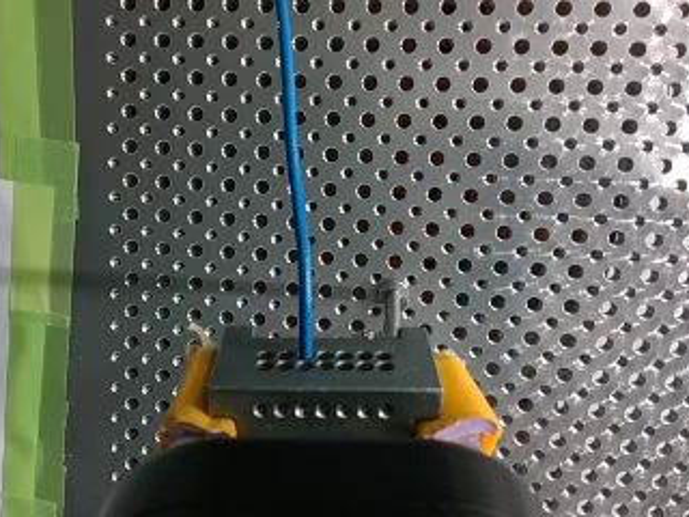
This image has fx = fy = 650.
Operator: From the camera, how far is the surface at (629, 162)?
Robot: Around 363 mm.
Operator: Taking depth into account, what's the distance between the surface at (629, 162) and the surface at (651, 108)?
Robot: Approximately 30 mm.
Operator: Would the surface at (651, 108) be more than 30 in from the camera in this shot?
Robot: No.
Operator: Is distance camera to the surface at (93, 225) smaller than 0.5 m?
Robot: Yes.
